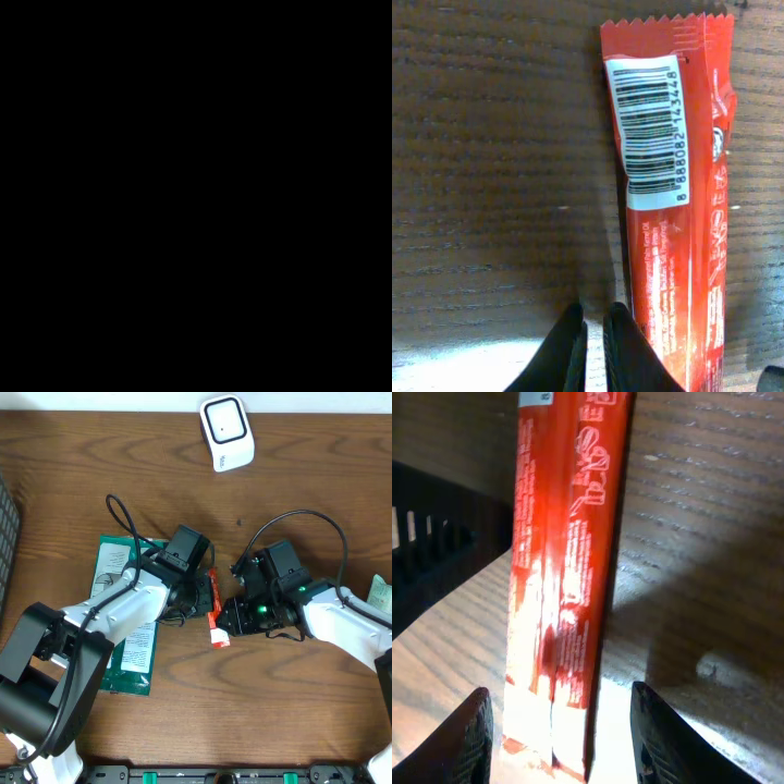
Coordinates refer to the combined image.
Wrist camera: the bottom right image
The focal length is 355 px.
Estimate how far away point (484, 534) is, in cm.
10.0
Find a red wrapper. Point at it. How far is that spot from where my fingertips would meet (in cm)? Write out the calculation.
Where the fingertips would meet: at (552, 716), depth ≈ 9.5 cm
Red wrapper: at (567, 555), depth ≈ 9.5 cm
Forward = object depth - fingertip depth = 9.5 - 9.5 = 0.0 cm
Right of the fingertips ≈ 0.4 cm
Down from the fingertips ≈ -4.3 cm
Distance = √(forward² + right² + down²) = √(0.0² + 0.4² + (-4.3)²) = 4.3 cm
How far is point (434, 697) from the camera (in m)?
0.158
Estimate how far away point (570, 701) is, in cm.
10.7
